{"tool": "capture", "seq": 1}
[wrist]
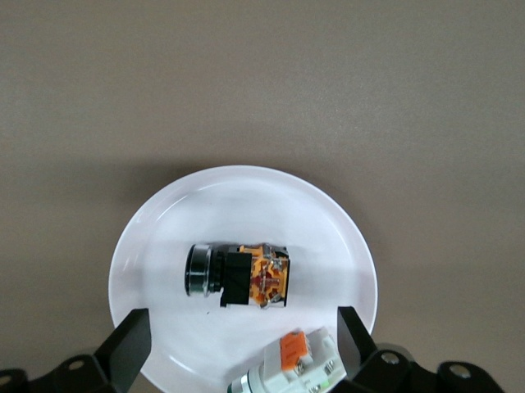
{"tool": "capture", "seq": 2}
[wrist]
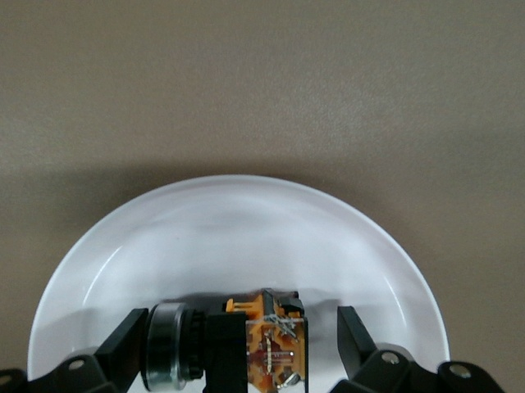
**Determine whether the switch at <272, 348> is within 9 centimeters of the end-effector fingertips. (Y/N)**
Y

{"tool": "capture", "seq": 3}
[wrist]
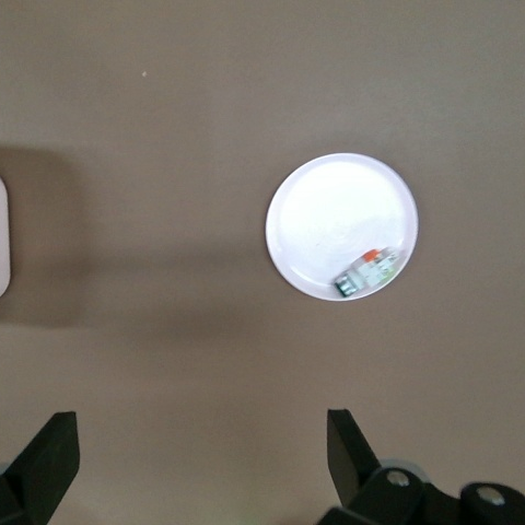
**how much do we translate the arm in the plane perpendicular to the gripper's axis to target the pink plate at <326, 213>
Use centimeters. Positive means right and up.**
[13.5, 8.0]

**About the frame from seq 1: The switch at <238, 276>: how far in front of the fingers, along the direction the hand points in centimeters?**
3.8

